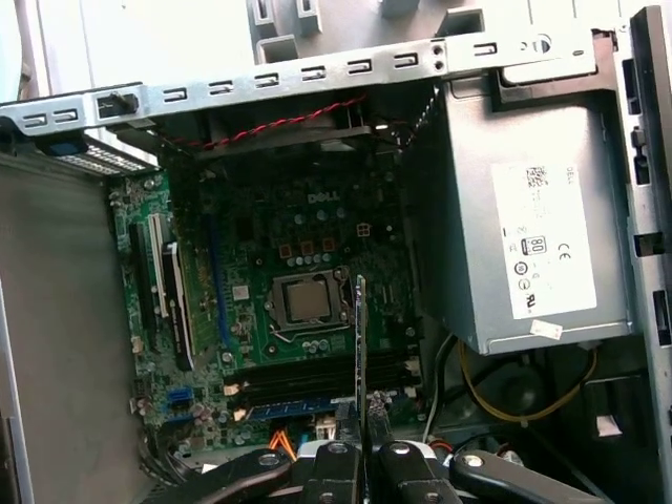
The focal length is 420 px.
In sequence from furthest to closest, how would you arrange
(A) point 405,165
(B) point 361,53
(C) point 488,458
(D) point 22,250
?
1. (A) point 405,165
2. (D) point 22,250
3. (B) point 361,53
4. (C) point 488,458

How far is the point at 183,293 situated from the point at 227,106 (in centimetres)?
13.9

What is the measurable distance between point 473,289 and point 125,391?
11.48 inches

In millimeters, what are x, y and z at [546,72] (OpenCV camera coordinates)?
(100, -87, 194)

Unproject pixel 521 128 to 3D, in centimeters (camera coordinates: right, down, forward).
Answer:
(9.3, -6.5, 20.7)

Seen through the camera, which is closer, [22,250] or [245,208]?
[22,250]

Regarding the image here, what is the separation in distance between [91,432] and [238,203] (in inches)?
7.98

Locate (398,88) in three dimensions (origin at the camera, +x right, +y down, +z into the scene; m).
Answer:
(0.032, -0.085, 0.208)

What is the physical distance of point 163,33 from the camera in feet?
1.199

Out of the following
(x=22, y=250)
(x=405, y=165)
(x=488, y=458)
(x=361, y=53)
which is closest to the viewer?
(x=488, y=458)

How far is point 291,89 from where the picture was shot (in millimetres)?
194

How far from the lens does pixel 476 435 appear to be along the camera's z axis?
1.166 ft

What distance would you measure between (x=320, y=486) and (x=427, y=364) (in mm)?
278

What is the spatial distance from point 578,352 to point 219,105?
28.5 centimetres

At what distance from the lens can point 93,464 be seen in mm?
291

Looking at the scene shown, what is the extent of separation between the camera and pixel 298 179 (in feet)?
1.151

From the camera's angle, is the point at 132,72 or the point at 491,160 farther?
the point at 132,72

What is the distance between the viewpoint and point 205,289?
317 millimetres

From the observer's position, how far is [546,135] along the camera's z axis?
0.678ft

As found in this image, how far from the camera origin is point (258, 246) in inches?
13.90

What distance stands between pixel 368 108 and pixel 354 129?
0.020 metres

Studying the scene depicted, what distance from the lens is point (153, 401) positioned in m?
0.353

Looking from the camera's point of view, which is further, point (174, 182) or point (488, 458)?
point (174, 182)
